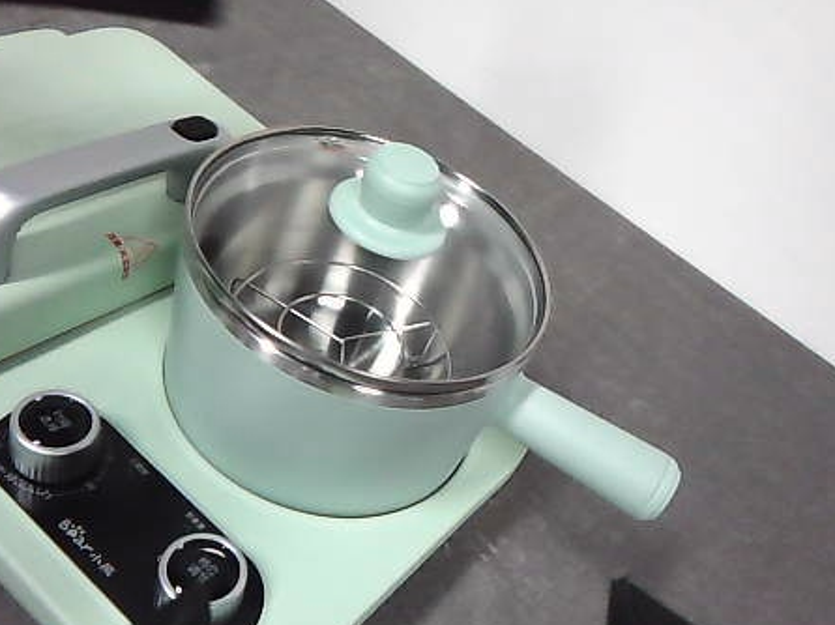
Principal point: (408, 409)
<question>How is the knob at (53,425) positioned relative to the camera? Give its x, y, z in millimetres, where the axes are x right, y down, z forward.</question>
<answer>(-140, 7, 333)</answer>
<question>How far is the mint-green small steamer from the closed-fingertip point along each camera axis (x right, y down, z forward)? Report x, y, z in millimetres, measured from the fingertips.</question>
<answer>(-23, -83, 282)</answer>
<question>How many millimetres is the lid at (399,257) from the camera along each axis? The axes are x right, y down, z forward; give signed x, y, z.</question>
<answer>(-3, -59, 329)</answer>
